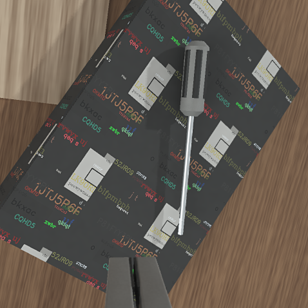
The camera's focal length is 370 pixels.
which one closer to camera, the book seen at (136, 144) or the spot at pixel (185, 269)? Use a full sentence. Answer: Comparing the book seen at (136, 144) with the spot at pixel (185, 269), the nearer to the camera is the book seen at (136, 144).
please estimate depth for the screwdriver seen at (192, 103)
(Unit: inches) Roughly is fine. Use a full sentence. Answer: In camera coordinates, the screwdriver seen at (192, 103) has a depth of 8 inches.
how far away is the spot at pixel (18, 31) from the camera in this shot
(Unit: inches) Roughly is fine. Use a full sentence. Answer: The range from the camera to the spot at pixel (18, 31) is 7 inches.
What's the spatial distance between the book seen at (136, 144) and the spot at pixel (150, 57) in inches? Roughly is fine. Use a full sentence. Answer: Measured point to point, the book seen at (136, 144) and the spot at pixel (150, 57) are 2 inches apart.
Distance from camera to the spot at pixel (268, 77): does it exceed 4 inches? True or false? Answer: true
Quick one: the spot at pixel (150, 57) or the spot at pixel (285, 232), which is farther out from the camera? Use a full sentence. Answer: Of the spot at pixel (285, 232) and the spot at pixel (150, 57), the one sitting further away is the spot at pixel (285, 232).
